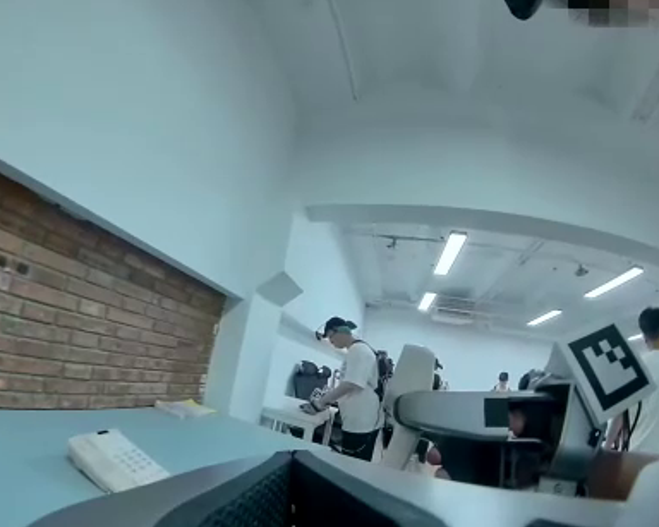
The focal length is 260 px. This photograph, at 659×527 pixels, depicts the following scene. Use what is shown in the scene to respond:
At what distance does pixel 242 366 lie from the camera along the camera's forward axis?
4.461 feet

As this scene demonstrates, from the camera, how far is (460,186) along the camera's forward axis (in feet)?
5.280

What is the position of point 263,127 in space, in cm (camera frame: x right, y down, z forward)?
(-40.3, -90.7, 164.2)

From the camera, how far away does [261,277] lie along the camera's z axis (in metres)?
1.510

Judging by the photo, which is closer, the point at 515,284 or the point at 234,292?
the point at 234,292

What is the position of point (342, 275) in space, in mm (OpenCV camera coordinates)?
(200, 180, 4028)

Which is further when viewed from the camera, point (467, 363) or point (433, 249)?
point (467, 363)

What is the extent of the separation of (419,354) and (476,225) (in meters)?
1.756

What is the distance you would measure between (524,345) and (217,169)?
23.021ft

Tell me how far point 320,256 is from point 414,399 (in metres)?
2.773

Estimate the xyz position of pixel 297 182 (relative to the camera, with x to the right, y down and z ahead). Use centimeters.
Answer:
(-21.8, -58.8, 188.9)

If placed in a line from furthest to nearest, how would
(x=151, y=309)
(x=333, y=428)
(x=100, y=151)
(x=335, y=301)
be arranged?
(x=335, y=301) > (x=333, y=428) > (x=151, y=309) > (x=100, y=151)

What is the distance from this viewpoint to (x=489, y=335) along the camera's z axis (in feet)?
18.454

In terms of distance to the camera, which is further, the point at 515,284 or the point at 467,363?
the point at 467,363

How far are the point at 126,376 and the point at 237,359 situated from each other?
632mm

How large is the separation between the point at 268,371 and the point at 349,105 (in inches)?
87.88

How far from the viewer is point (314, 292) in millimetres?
2809

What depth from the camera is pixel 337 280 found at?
12.257ft

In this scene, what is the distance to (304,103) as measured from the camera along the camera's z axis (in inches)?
85.59

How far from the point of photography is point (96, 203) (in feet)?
2.085

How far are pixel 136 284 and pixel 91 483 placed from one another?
0.799 m

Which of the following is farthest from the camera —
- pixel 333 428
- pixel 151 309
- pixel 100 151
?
pixel 333 428

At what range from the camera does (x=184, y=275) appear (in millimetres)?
1184
